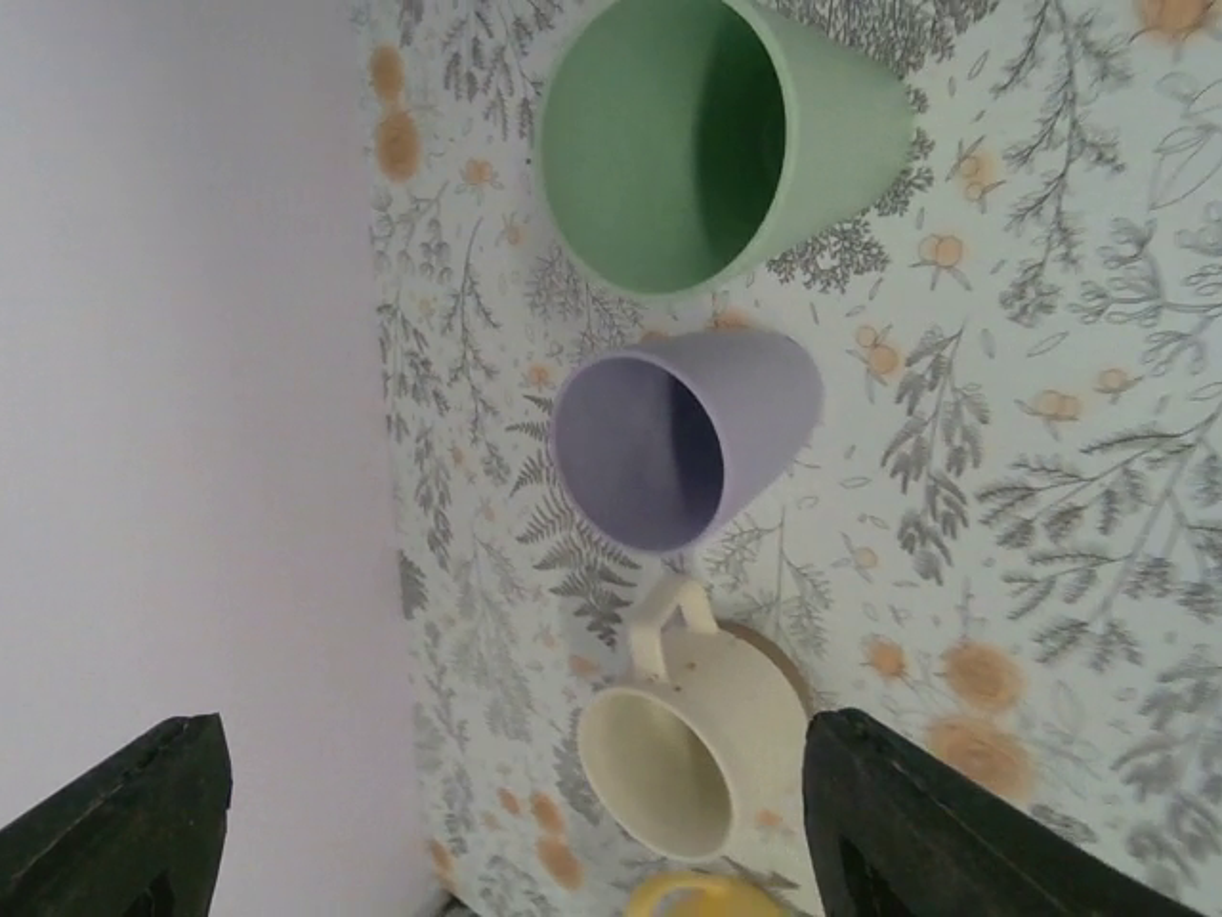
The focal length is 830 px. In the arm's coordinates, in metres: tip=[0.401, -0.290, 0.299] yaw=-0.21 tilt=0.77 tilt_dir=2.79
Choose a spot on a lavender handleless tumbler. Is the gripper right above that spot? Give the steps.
Lavender handleless tumbler: pixel (652, 409)
Where the gripper would land: (1079, 351)
Gap right in the image ~ -0.143 m
Gap up in the image ~ -0.037 m
Image right, in the arm's axes = (cos(yaw), sin(yaw)) = (cos(-0.21), sin(-0.21)) = (0.978, -0.208)
Image up, in the arm's axes = (-sin(yaw), cos(yaw)) = (0.208, 0.978)
Move = gap right * image right + gap up * image up = -0.143 * (0.978, -0.208) + (-0.037) * (0.208, 0.978) = (-0.148, -0.006) m
Target = tip + move = (0.401, -0.290) + (-0.148, -0.006) = (0.253, -0.296) m
Distance to move = sqrt((-0.148)**2 + (-0.006)**2) = 0.148 m
Lined up (within 0.02 m)? 0.148 >= 0.02, so no
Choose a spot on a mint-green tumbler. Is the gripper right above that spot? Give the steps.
Mint-green tumbler: pixel (726, 128)
Where the gripper would land: (1079, 351)
Gap right in the image ~ -0.121 m
Gap up in the image ~ 0.077 m
Image right, in the arm's axes = (cos(yaw), sin(yaw)) = (cos(-0.21), sin(-0.21)) = (0.978, -0.208)
Image up, in the arm's axes = (-sin(yaw), cos(yaw)) = (0.208, 0.978)
Move = gap right * image right + gap up * image up = -0.121 * (0.978, -0.208) + 0.077 * (0.208, 0.978) = (-0.102, 0.100) m
Target = tip + move = (0.401, -0.290) + (-0.102, 0.100) = (0.299, -0.190) m
Distance to move = sqrt((-0.102)**2 + 0.100**2) = 0.143 m
Lined up (within 0.02 m)? 0.143 >= 0.02, so no
